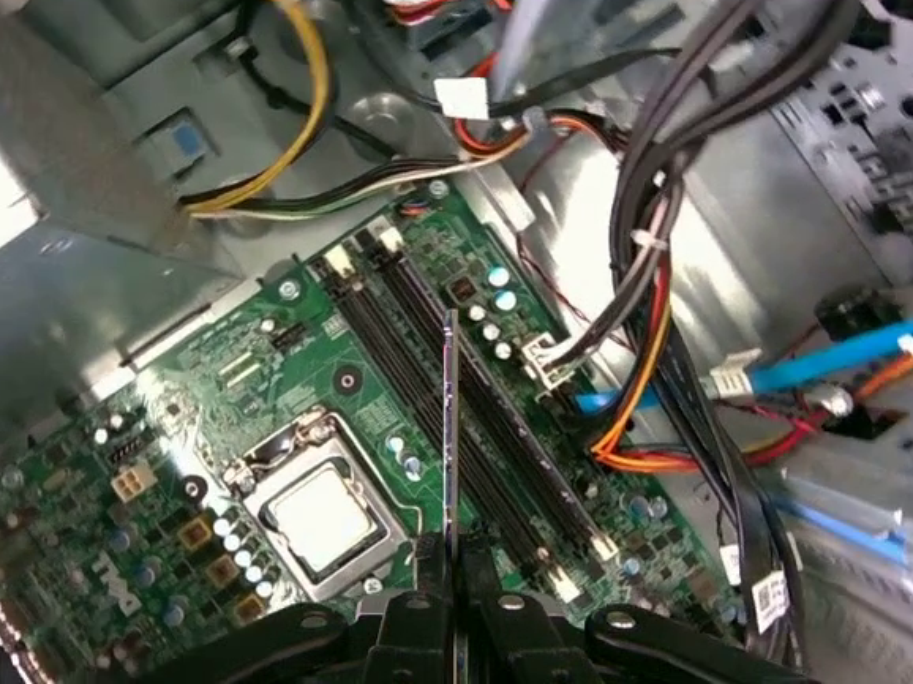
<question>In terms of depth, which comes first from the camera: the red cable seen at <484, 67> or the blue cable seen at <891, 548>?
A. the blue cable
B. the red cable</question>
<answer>A</answer>
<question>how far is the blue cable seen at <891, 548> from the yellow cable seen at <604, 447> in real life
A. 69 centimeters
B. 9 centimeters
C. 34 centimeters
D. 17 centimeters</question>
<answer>B</answer>
